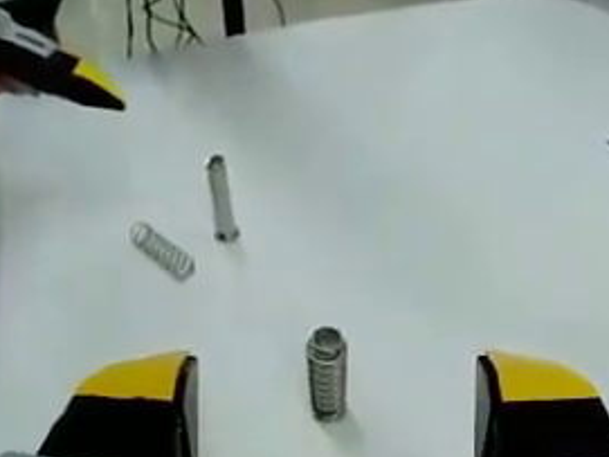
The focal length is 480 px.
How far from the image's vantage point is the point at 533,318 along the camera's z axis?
0.804 feet

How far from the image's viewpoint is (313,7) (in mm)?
3495

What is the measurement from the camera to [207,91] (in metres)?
0.509

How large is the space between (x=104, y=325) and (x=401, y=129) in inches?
11.93

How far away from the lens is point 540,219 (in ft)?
1.027

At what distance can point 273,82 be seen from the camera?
0.523 meters

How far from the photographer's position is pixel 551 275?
270mm

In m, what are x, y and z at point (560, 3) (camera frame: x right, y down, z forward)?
(0.605, -0.507, 0.907)

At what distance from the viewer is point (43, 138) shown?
432 mm

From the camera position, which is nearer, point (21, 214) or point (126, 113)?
point (21, 214)

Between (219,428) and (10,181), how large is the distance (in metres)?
0.309

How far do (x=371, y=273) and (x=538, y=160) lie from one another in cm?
20.2

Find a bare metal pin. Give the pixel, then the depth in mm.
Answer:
(223, 196), 290 mm

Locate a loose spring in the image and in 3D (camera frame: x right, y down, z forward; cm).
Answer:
(160, 251), at (-9.2, 1.6, 29.6)

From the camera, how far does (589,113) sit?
44.3cm

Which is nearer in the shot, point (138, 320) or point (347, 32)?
point (138, 320)

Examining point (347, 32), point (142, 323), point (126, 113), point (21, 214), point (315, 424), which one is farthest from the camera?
point (347, 32)

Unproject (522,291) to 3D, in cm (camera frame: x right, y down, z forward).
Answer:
(12.9, 4.1, 26.2)

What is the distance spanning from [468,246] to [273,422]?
168 millimetres
